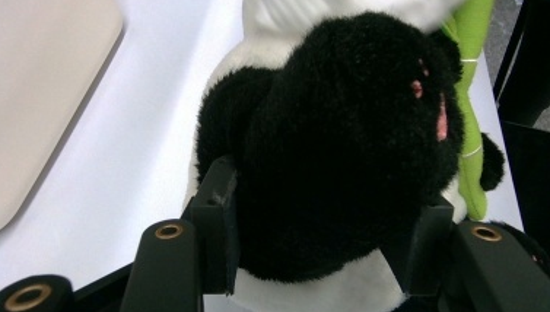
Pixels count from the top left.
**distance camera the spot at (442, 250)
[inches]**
About 2.8 inches

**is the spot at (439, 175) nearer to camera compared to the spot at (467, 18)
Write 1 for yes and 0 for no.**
1

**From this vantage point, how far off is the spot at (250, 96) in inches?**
About 3.3 inches

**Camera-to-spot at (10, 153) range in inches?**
About 8.9 inches

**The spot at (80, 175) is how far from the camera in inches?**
About 10.0 inches

